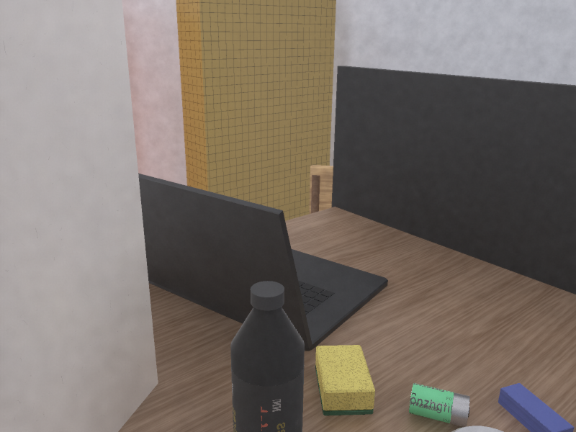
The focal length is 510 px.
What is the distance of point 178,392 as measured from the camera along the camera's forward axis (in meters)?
0.605

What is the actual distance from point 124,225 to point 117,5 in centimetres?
20.8

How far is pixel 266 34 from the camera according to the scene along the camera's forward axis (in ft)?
6.980

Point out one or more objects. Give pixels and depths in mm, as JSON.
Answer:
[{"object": "laptop", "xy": [240, 253], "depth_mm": 641}, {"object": "sponge", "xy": [344, 381], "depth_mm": 575}, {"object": "bottle", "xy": [267, 366], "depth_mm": 437}, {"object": "battery", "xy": [440, 405], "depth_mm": 550}]

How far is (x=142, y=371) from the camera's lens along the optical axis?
0.582m

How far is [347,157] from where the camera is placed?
1173 mm

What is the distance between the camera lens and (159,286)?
842mm

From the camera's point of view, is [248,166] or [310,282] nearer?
[310,282]

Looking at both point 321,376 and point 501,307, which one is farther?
point 501,307

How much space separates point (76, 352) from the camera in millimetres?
463

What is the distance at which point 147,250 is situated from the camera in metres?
0.793

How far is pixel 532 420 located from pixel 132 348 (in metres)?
0.438

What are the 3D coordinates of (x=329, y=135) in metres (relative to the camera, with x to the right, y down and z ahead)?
(0.205, -0.402, 2.529)

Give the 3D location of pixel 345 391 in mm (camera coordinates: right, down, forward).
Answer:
(63, 193, 560)

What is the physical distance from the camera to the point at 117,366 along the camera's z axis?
1.741 feet

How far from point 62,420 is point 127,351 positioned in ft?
0.334

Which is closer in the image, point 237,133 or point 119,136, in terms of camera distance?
point 119,136

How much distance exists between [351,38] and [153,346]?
239.9 cm
